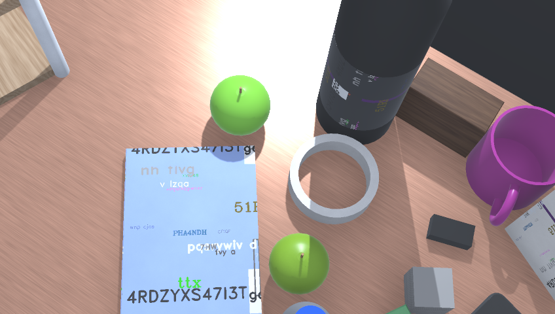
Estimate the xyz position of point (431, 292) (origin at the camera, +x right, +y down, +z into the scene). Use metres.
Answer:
(0.149, 0.130, 0.666)

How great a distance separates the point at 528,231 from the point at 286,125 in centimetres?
27.6

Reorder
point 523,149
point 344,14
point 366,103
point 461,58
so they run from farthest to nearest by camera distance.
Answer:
point 461,58 > point 523,149 > point 366,103 > point 344,14

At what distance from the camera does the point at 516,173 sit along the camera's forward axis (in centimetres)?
75.7

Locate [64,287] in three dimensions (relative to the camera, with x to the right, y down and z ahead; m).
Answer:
(-0.212, 0.130, 0.686)

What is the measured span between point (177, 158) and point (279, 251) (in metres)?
0.16

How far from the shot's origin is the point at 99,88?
0.77 metres

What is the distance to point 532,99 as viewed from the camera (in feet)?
3.70

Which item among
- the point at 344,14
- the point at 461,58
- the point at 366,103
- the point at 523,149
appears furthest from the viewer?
the point at 461,58

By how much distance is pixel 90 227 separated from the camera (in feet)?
2.33

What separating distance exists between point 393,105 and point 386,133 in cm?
8.8

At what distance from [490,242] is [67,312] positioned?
43.9 cm

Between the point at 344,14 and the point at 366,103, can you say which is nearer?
the point at 344,14

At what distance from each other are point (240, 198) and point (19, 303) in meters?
0.24

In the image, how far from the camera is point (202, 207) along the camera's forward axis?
713mm

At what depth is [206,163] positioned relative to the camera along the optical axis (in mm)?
732

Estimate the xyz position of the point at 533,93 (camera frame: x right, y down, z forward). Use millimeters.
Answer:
(413, -103, 1112)

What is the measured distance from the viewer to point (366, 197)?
0.71 meters

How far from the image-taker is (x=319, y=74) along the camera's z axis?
0.80m

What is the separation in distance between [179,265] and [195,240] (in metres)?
0.03

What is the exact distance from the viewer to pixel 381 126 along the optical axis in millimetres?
730

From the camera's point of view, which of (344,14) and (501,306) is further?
(501,306)
